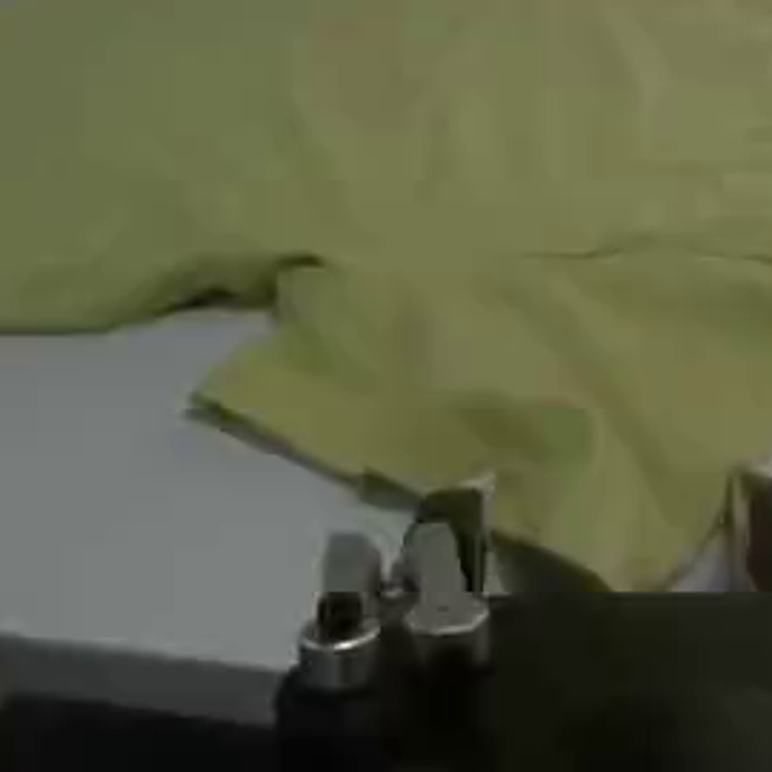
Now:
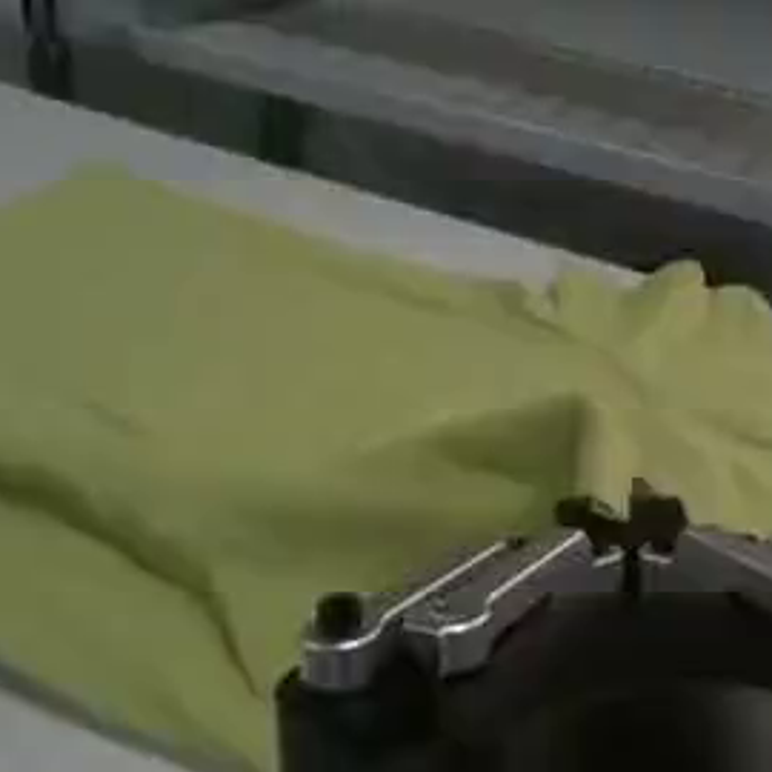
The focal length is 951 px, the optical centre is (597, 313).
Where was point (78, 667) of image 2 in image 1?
[359, 157]
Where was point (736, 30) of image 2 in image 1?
out of view
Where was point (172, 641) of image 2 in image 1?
[408, 136]
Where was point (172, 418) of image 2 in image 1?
[307, 55]
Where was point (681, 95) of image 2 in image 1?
out of view
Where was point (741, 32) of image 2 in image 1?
out of view
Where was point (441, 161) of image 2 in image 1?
out of view
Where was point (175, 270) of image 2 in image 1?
out of view
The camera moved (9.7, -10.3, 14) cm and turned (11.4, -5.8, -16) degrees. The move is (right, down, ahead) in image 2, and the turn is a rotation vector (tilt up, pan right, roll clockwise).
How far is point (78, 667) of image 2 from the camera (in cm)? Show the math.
Match in image 1: (359, 157)
Lens distortion: small
With the camera's turn undone = (359, 157) rotated by (-11.4, 5.8, 16) degrees = (486, 302)
Shift in x = 486 - 78 = 408 px
Pixels from centre = 486 - 597 = -111 px
Depth = (focal length * move right - pixels from centre * move ahead) / shift = (951 * 9.7 - (-111) * 14) / 408 = (9224.7 - (-1554)) / 408 = 10778.7 / 408 = 26.4 cm
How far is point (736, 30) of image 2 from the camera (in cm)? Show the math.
Match in image 1: out of view, so can't triangulate
Depth by eye ~ 127.0 cm
